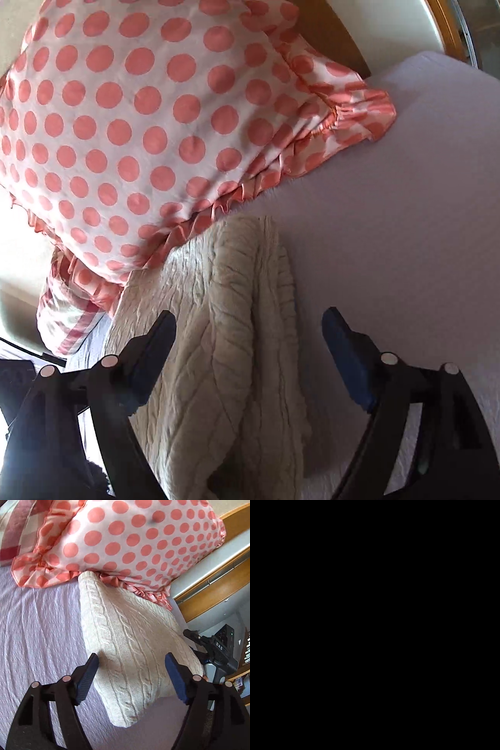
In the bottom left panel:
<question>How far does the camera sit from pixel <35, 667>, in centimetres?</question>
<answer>About 10.3 centimetres from the camera.</answer>
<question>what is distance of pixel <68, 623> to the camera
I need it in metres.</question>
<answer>Close to 0.163 metres.</answer>
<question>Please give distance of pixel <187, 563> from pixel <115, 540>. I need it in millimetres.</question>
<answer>Somewhere around 259 millimetres.</answer>
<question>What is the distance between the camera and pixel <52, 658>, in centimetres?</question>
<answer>Maybe 12.4 centimetres.</answer>
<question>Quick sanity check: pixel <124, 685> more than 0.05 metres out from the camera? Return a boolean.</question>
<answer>true</answer>
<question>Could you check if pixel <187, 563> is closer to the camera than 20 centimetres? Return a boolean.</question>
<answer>false</answer>
